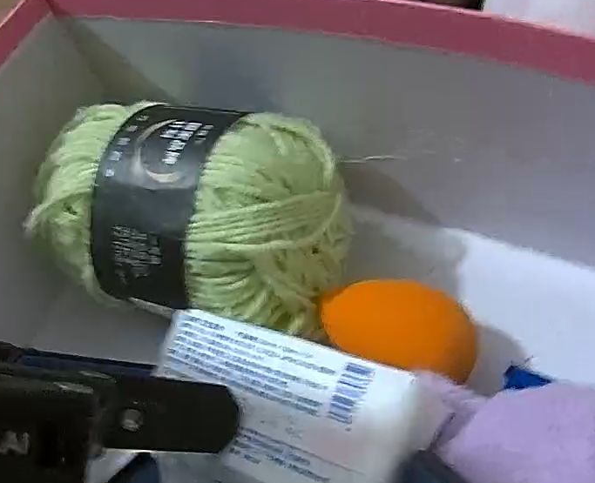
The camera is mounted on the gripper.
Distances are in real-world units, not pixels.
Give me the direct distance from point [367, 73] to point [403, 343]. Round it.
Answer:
3 inches
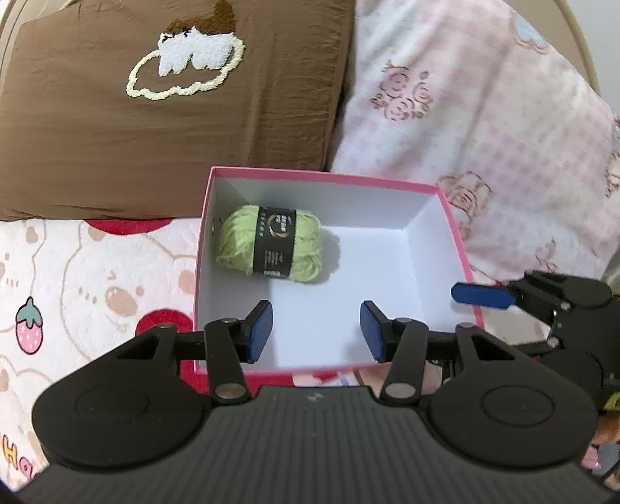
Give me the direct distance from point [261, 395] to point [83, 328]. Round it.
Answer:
14 inches
